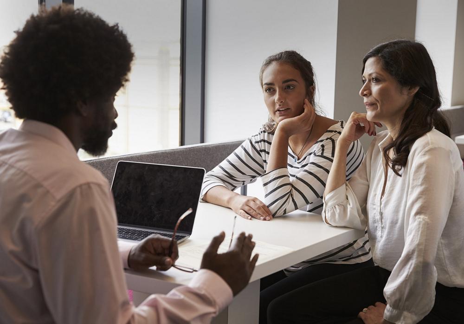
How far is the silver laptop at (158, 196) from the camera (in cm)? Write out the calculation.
Edge pixels: (111, 188), (201, 188)
Actual size: about 24.1 cm
Size in the image = 201 - 111 = 90 px
Focal length: about 520 px
Distance from the camera = focal length * actual size / size in the image = 520 * 24.1 / 90 = 139.2 cm
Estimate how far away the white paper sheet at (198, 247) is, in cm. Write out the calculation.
Edge pixels: (178, 250), (291, 250)
Actual size: about 26.4 cm
Size in the image = 291 - 178 = 113 px
Distance from the camera = focal length * actual size / size in the image = 520 * 26.4 / 113 = 121.5 cm
